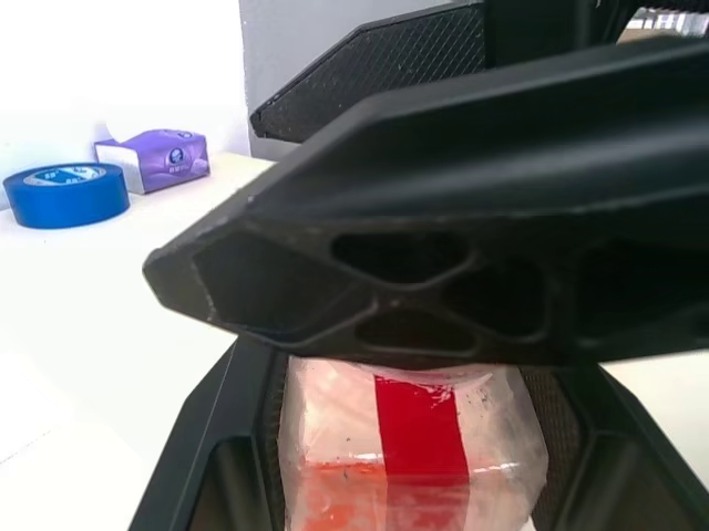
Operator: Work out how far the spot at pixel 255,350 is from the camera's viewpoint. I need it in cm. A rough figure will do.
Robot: 7cm or so.
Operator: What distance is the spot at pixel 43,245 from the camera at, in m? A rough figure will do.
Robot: I'd estimate 0.44m.
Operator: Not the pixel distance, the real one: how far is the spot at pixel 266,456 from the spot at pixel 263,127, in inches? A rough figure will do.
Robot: It comes to 3in.
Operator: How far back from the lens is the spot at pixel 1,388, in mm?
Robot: About 253mm.
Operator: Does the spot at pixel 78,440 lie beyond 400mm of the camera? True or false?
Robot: False.
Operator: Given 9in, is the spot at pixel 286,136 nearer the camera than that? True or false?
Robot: True.
